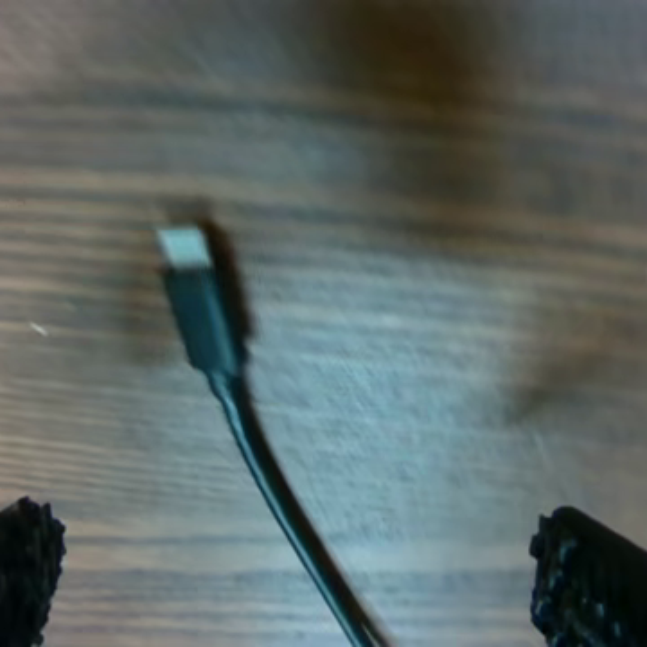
The long thin black charger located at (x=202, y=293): nearer than 7 cm to the end effector's fingertips?

Yes

